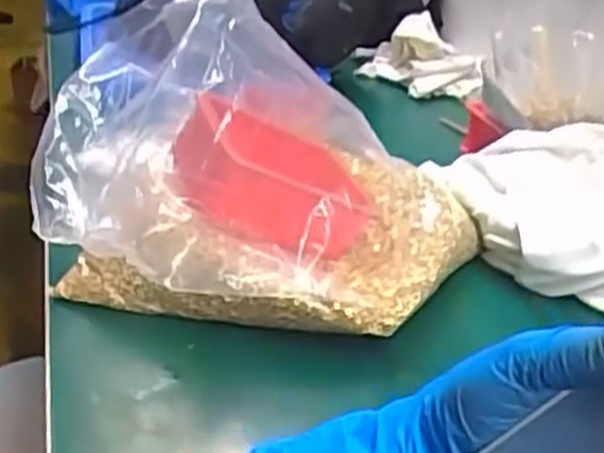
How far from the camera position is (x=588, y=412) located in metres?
0.28

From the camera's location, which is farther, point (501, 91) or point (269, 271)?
point (501, 91)

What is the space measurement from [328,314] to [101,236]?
0.16 metres

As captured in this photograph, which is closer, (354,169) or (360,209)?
(360,209)

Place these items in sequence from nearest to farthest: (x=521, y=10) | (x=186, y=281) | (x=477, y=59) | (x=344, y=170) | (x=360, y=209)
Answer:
1. (x=186, y=281)
2. (x=360, y=209)
3. (x=344, y=170)
4. (x=521, y=10)
5. (x=477, y=59)

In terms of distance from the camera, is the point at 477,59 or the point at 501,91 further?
the point at 477,59

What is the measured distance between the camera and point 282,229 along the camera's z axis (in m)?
0.59

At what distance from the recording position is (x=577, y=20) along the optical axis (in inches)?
32.17

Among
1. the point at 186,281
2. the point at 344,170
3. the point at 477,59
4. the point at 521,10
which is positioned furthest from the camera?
the point at 477,59

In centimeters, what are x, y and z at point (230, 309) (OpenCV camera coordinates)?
(-4.8, 5.6, 57.0)

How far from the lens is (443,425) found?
1.007 feet

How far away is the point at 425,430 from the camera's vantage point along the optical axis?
314mm

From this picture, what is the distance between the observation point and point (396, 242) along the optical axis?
0.65m

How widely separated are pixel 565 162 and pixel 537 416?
53.1cm

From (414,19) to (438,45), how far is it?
0.05 meters

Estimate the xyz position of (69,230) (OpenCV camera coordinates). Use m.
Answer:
(-0.147, 0.003, 0.524)

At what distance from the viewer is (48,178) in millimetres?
594

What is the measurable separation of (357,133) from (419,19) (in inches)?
19.17

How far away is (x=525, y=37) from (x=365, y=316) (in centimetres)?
43.3

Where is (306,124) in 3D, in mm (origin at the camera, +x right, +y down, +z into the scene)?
(3, -84, 699)

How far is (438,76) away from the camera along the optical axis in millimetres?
1131

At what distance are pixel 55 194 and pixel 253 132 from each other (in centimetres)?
15.8

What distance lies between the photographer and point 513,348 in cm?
29.4
